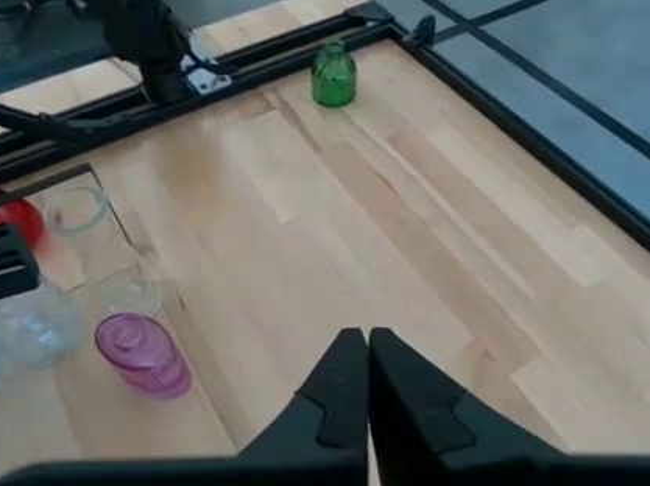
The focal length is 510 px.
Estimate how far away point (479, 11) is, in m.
2.451
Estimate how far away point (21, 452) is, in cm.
41.1
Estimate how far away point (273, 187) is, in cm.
63.9
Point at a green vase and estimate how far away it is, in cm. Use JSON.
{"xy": [334, 67], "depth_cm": 68.8}
